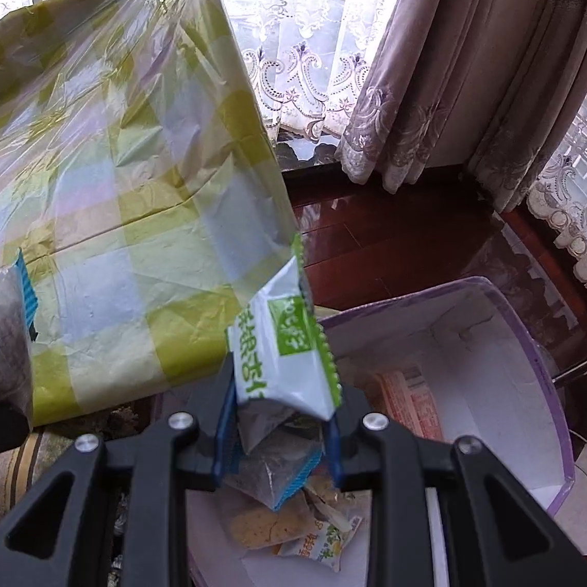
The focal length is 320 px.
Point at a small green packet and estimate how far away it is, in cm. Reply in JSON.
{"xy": [285, 366], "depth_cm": 8.8}
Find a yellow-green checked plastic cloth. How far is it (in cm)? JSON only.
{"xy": [90, 131], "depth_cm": 26.0}
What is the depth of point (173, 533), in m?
0.04
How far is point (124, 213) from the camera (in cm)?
21.4
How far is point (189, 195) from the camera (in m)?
0.22
